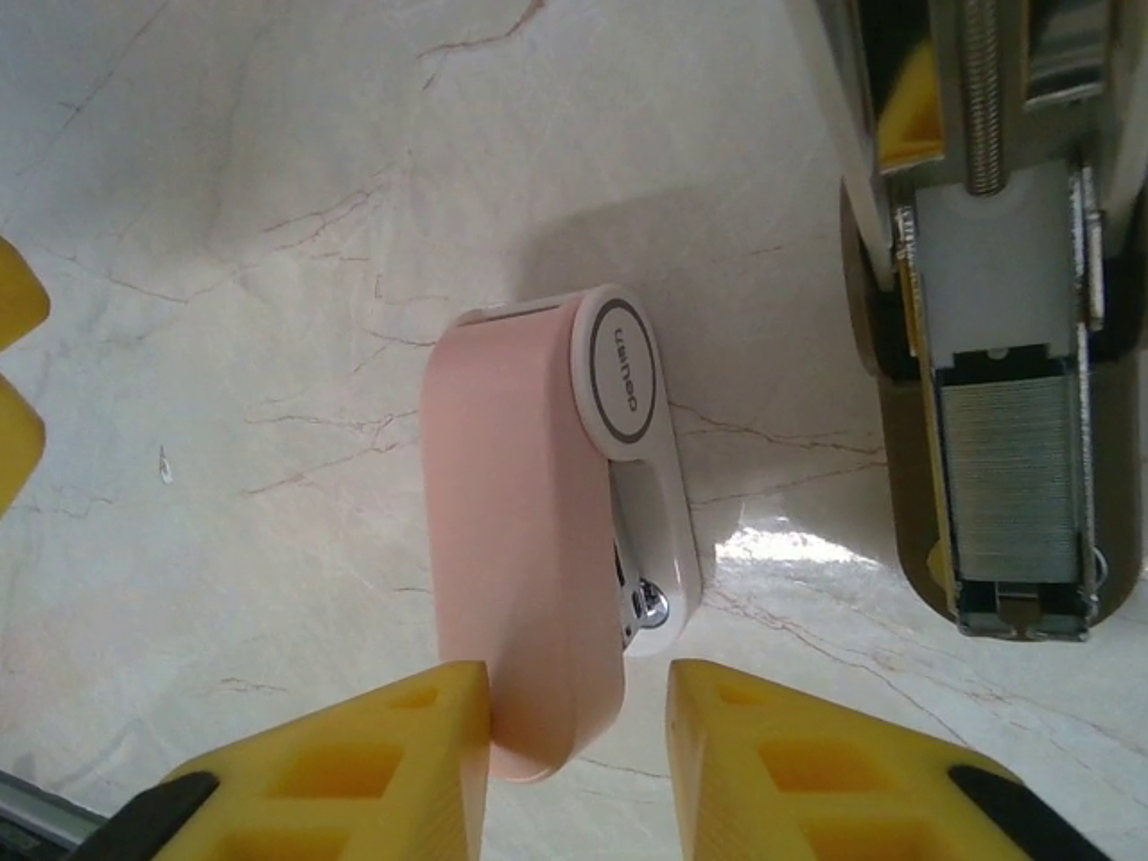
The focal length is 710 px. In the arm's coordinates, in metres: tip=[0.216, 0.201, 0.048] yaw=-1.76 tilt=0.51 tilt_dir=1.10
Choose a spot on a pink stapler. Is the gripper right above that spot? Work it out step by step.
Pink stapler: at (564, 555)
Where the gripper would land: (580, 694)
Error right in the image ≈ -0.004 m
Error up in the image ≈ 0.017 m
Image right, in the arm's axes = (cos(yaw), sin(yaw)) = (cos(-1.76), sin(-1.76)) = (-0.188, -0.982)
Image up, in the arm's axes = (-sin(yaw), cos(yaw)) = (0.982, -0.188)
Move = error right × image right + error up × image up = -0.004 × (-0.188, -0.982) + 0.017 × (0.982, -0.188) = (0.017, 0.001) m
Target = tip + move = (0.216, 0.201) + (0.017, 0.001) = (0.233, 0.202) m
Distance to move = √(0.017² + 0.001²) = 0.017 m
Lined up (within 0.02 m)? 0.017 < 0.02, so yes
